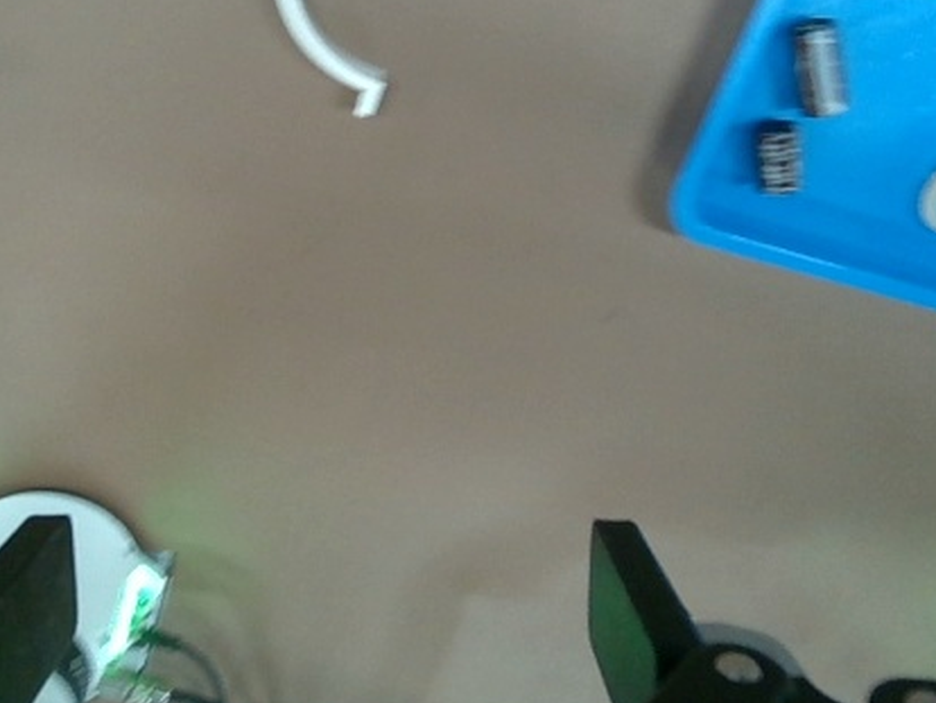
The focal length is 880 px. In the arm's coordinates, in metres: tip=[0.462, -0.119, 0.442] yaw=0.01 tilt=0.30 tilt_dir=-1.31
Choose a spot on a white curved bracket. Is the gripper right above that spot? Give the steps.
White curved bracket: pixel (347, 68)
Spot straight below the gripper: (316, 77)
Error right in the picture ≈ 0.019 m
Error up in the picture ≈ 0.010 m
Picture right, in the arm's axes = (cos(yaw), sin(yaw)) = (cos(0.01), sin(0.01)) = (1.000, 0.010)
Picture up, in the arm's axes = (-sin(yaw), cos(yaw)) = (-0.010, 1.000)
Move = error right × picture right + error up × picture up = 0.019 × (1.000, 0.010) + 0.010 × (-0.010, 1.000) = (0.019, 0.010) m
New position = tip + move = (0.462, -0.119) + (0.019, 0.010) = (0.481, -0.109) m
Length of the move = √(0.019² + 0.010²) = 0.021 m
Lined up (within 0.02 m)? 0.021 ≥ 0.02, so no
